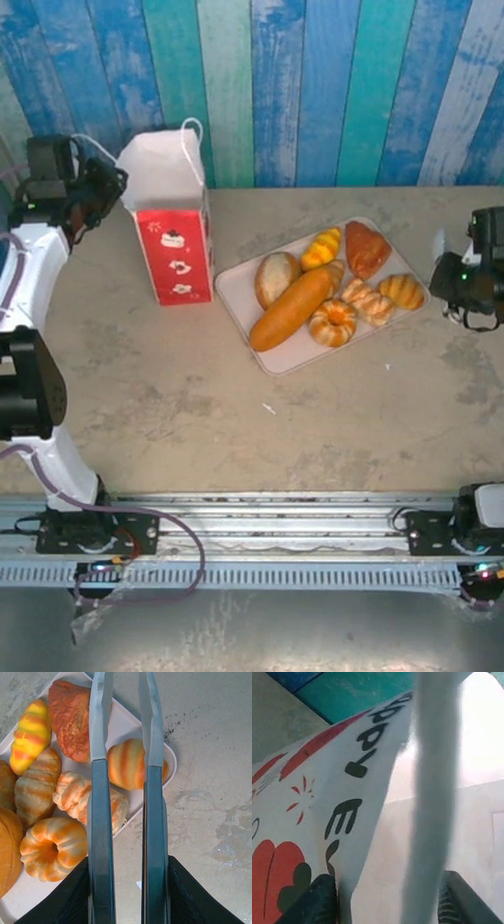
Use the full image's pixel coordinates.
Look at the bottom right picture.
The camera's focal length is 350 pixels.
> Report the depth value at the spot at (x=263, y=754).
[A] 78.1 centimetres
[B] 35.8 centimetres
[B] 35.8 centimetres
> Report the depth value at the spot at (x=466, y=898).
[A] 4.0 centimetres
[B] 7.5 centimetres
[B] 7.5 centimetres
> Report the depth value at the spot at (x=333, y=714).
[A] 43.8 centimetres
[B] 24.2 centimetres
[A] 43.8 centimetres
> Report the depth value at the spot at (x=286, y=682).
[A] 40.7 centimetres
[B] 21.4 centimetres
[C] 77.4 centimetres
[A] 40.7 centimetres
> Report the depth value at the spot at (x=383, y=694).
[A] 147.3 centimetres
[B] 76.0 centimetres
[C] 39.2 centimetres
[C] 39.2 centimetres
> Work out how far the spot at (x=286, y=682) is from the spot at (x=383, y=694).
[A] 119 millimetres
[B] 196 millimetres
[A] 119 millimetres
